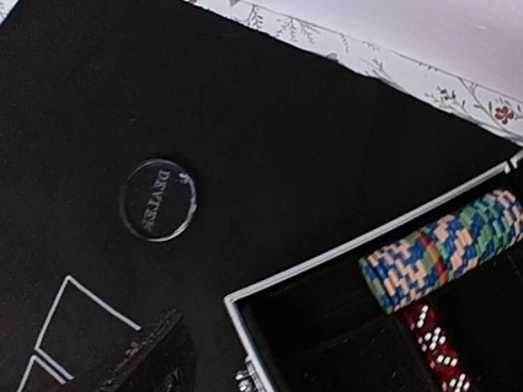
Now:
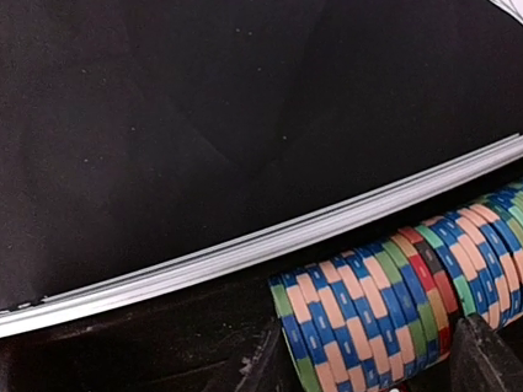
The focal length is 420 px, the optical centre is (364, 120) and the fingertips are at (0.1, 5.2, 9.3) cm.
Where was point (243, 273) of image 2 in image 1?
[347, 253]
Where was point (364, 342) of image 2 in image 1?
[403, 268]
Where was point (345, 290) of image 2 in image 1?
[392, 251]
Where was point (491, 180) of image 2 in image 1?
[455, 203]
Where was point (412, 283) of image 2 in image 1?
[420, 245]
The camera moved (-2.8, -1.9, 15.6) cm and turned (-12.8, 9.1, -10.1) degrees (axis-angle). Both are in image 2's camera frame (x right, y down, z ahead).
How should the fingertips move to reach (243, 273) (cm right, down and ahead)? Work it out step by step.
Same point in image 1: (347, 253)
Lens distortion: significant, but it mostly cancels in the depth
Corrected for the turn = (347, 253) rotated by (12.8, -9.1, 10.1) degrees = (267, 146)
Parallax in y = 146 - 273 = -127 px
Pixels from centre = 146 - 120 = 26 px
Depth = (focal length * move down - pixels from centre * move ahead) / parallax = (420 * (-1.9) - 26 * 15.6) / (-127) = (-798 - 405.6) / (-127) = -1203.6 / (-127) = 9.5 cm
Right of the camera: about -2.9 cm
Down from the camera: about 3.7 cm
From the fingertips = (right, down, depth) - fingertips = (-2.9, 3.7, 9.5) - (0.1, 5.2, 9.3) = (-3.0, -1.5, 0.2) cm
Between the fingers? maybe
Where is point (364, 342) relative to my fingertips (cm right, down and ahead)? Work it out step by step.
Same point in image 1: (403, 268)
Lens distortion: significant, but it mostly cancels in the depth
Corrected for the turn = (403, 268) rotated by (12.8, -9.1, 10.1) degrees = (319, 168)
Parallax in y = 168 - 342 = -174 px
Pixels from centre = 168 - 120 = 48 px
Depth = (focal length * move down - pixels from centre * move ahead) / parallax = (420 * (-1.9) - 48 * 15.6) / (-174) = (-798 - 748.8) / (-174) = -1546.8 / (-174) = 8.9 cm
Right of the camera: about 0.0 cm
Down from the camera: about 5.2 cm
From the fingertips = (right, down, depth) - fingertips = (0.0, 5.2, 8.9) - (0.1, 5.2, 9.3) = (-0.1, 0.0, -0.4) cm
Between the fingers? yes
